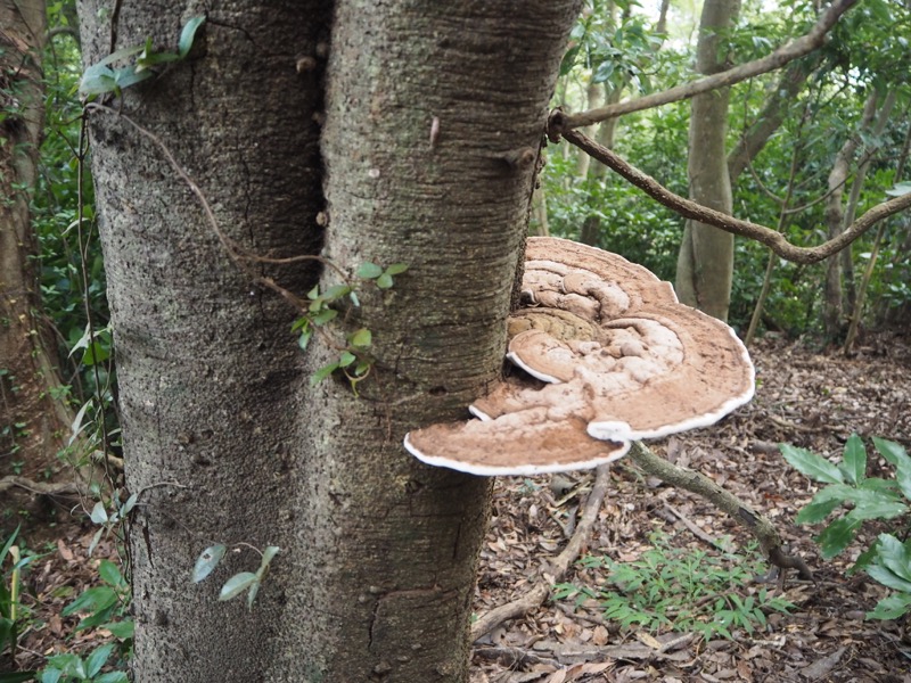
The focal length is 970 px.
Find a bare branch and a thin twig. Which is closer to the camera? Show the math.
Bare branch: at (552, 567), depth ~ 193.0 cm
Thin twig: at (213, 221), depth ~ 97.1 cm
Comparison: 97.1 < 193.0
Answer: thin twig
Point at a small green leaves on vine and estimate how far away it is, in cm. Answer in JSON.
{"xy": [329, 312], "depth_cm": 96.6}
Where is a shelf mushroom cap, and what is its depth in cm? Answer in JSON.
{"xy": [593, 371], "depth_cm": 103.5}
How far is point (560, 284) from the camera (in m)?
1.239
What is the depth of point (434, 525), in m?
1.057
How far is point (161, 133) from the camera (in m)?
0.974
